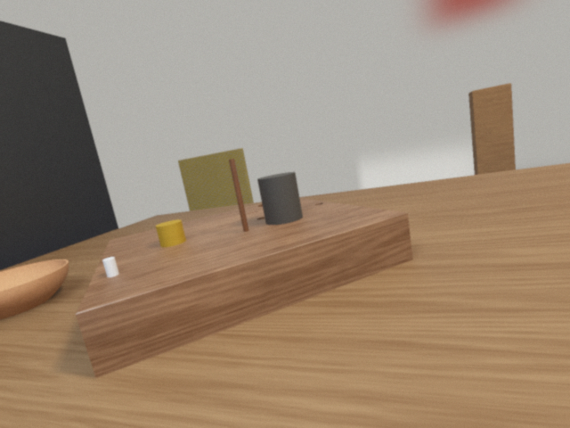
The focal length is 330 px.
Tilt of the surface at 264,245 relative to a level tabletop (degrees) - 0°
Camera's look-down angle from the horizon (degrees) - 11°
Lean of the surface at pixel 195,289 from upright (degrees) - 0°
